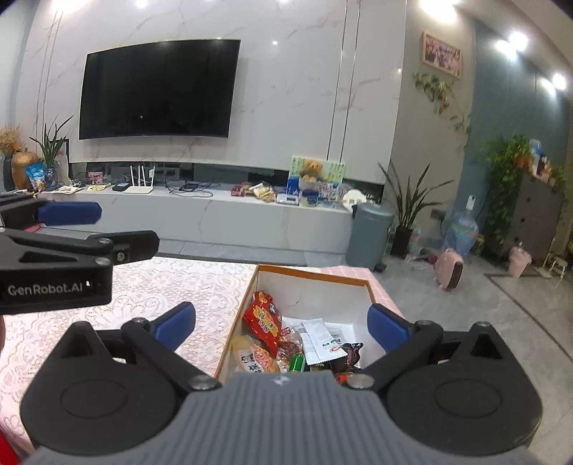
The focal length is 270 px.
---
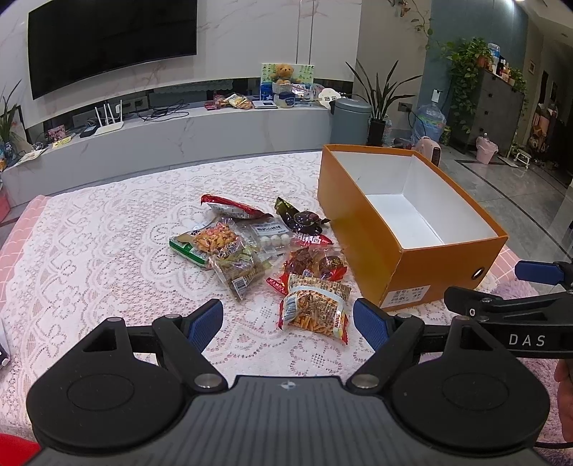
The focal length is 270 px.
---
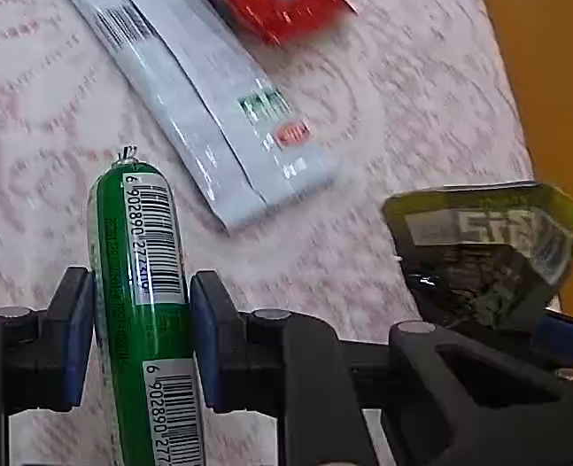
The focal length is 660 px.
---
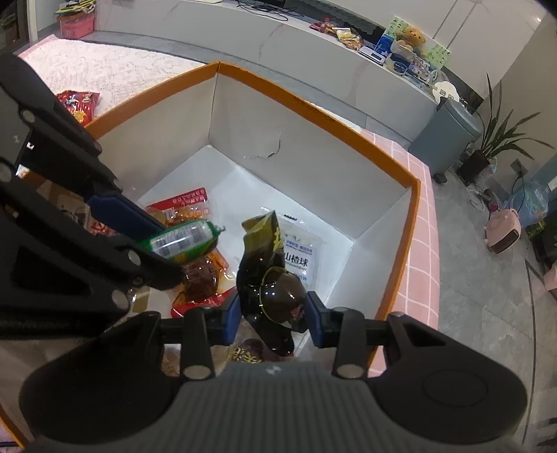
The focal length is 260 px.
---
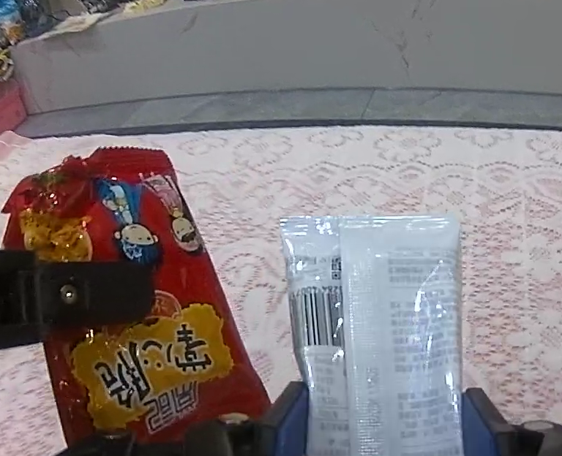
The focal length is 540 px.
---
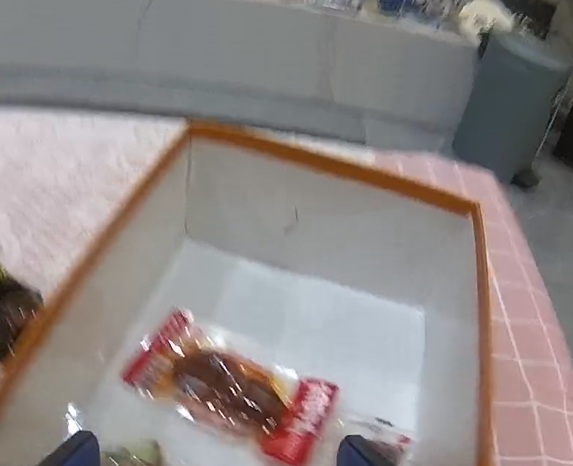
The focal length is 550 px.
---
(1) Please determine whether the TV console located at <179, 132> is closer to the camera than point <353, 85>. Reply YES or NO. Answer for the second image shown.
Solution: YES
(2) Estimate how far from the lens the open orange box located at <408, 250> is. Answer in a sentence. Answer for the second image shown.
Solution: The depth of the open orange box located at <408, 250> is 0.26 metres.
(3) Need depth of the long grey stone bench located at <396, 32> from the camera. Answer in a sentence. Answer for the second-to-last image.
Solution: From the lens, the long grey stone bench located at <396, 32> is about 1.39 metres away.
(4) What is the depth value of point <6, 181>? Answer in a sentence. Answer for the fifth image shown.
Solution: Relative to the camera, point <6, 181> sits at a depth of 0.60 metres.
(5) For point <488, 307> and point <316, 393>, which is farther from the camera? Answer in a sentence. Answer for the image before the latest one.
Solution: Of point <488, 307> and point <316, 393>, the one farther from the camera is point <488, 307>.
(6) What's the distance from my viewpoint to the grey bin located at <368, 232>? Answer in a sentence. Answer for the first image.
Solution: Judging by eye, the grey bin located at <368, 232> is 1.54 metres from the camera.
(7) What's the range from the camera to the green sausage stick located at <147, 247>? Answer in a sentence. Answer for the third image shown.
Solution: The green sausage stick located at <147, 247> has a depth from the camera of 0.14 metres.
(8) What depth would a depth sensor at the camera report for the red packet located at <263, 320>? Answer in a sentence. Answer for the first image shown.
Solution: The scene depth at the red packet located at <263, 320> is 0.43 metres.
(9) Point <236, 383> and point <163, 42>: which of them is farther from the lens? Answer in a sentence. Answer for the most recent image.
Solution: When point <236, 383> and point <163, 42> are compared by camera distance, the farther is point <163, 42>.
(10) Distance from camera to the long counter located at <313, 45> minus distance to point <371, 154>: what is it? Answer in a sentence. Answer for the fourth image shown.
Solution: Subtracting the depth of point <371, 154> from that of the long counter located at <313, 45> gives 0.86 metres.
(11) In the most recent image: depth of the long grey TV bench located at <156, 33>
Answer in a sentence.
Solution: Judging by eye, the long grey TV bench located at <156, 33> is 1.48 metres from the camera.
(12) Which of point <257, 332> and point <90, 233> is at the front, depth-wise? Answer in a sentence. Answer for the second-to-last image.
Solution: Of point <90, 233> and point <257, 332>, the one nearer the lens is point <90, 233>.
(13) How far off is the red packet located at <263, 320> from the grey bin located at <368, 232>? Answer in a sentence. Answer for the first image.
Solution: The grey bin located at <368, 232> and the red packet located at <263, 320> are 1.25 metres apart.
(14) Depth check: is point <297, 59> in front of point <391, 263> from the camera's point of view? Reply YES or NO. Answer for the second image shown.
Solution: NO
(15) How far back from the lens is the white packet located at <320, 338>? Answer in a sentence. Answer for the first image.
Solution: The image puts the white packet located at <320, 338> at a depth of 0.42 metres.
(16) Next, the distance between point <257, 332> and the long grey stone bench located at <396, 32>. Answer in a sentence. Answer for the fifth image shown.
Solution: The real-world distance between point <257, 332> and the long grey stone bench located at <396, 32> is approximately 1.25 metres.
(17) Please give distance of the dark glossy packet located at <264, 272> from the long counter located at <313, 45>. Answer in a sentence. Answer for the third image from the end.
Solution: The dark glossy packet located at <264, 272> and the long counter located at <313, 45> sit about 1.36 metres from each other.
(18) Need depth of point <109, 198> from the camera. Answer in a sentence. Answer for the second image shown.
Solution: Judging by eye, point <109, 198> is 0.51 metres from the camera.
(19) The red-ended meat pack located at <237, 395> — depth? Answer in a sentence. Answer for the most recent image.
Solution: The range from the camera to the red-ended meat pack located at <237, 395> is 0.33 metres.
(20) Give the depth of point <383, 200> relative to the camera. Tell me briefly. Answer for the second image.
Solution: The camera sees point <383, 200> at a depth of 0.56 metres.
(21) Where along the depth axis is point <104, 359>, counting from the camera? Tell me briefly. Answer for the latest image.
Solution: The image puts point <104, 359> at a depth of 0.33 metres.
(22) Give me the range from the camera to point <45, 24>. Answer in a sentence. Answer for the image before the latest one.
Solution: The estimated depth of point <45, 24> from the camera is 1.83 metres.
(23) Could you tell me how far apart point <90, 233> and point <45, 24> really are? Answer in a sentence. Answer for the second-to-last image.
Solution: Point <45, 24> lies at a distance from point <90, 233> of about 2.03 metres.
